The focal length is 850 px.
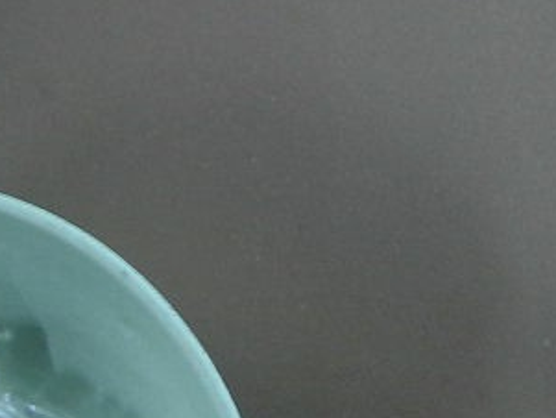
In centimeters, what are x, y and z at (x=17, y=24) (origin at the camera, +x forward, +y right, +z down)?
(20.8, -6.6, -4.6)

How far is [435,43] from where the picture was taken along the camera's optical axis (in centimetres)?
20.8

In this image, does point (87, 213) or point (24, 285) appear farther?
point (87, 213)

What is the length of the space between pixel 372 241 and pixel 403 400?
0.119ft

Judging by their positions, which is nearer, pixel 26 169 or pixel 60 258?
pixel 60 258

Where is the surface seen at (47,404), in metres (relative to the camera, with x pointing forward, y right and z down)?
(0.194, -0.053, 0.044)

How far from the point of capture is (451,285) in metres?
0.20

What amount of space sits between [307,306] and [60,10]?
0.10 meters

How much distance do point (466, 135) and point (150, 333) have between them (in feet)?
0.29

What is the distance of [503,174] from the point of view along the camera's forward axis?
8.12 inches

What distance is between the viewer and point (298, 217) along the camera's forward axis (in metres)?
0.20

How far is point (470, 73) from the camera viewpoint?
20.8 centimetres

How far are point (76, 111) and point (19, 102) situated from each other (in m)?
0.01

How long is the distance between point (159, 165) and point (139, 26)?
35 mm

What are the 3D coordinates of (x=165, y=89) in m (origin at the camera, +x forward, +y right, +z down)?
(0.207, -0.028, -0.029)

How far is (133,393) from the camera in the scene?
0.19m

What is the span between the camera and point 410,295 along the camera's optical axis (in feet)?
0.67

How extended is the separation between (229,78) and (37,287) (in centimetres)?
6.8

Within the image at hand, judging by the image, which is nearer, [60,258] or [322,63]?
[60,258]

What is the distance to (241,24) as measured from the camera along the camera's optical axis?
20.8 cm

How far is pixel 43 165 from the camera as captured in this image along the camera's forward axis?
0.20m
